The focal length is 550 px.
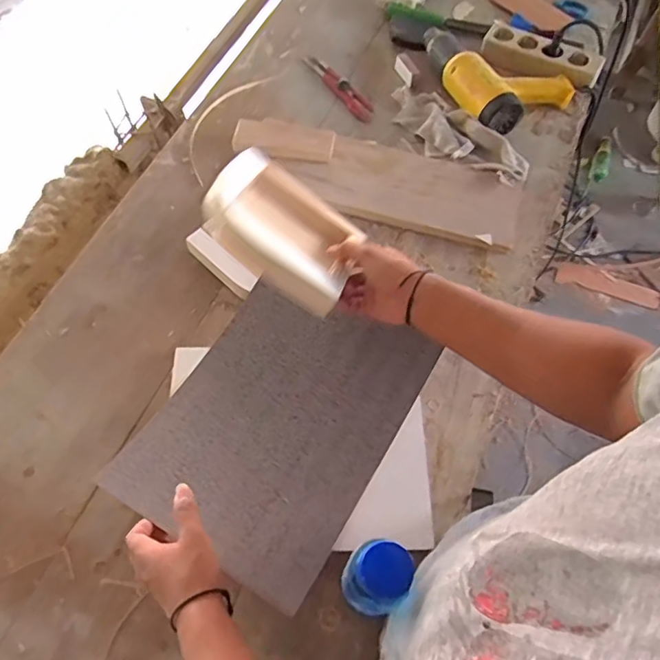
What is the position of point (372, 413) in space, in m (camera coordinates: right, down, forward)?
(0.051, 0.101, 0.664)

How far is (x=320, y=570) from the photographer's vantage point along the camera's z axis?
0.583m

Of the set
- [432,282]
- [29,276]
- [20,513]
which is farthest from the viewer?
[29,276]

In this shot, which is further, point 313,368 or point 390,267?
point 313,368

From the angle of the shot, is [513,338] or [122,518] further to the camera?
[122,518]

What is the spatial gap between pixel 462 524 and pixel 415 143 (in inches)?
23.94

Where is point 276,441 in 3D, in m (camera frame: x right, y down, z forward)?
(-0.063, 0.130, 0.641)

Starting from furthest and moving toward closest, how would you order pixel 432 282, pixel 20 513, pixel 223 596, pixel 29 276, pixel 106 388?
pixel 29 276
pixel 106 388
pixel 20 513
pixel 432 282
pixel 223 596

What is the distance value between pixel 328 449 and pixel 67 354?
0.356 metres

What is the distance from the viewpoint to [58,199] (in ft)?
3.652

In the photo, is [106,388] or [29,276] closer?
[106,388]

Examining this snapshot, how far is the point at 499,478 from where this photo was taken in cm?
151.2

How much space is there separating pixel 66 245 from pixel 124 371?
53.8cm

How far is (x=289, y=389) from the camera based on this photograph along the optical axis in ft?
2.204

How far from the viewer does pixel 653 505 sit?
0.247 meters

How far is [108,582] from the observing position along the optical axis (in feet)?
1.928

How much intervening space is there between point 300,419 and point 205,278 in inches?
9.79

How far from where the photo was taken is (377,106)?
0.915 metres

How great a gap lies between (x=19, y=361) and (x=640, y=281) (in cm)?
180.6

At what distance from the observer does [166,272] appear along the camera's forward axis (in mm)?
761

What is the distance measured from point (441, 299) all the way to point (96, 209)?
88.6 centimetres

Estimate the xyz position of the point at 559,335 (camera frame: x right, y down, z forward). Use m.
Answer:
(0.205, 0.005, 0.492)

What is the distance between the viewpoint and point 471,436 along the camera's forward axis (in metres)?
0.674
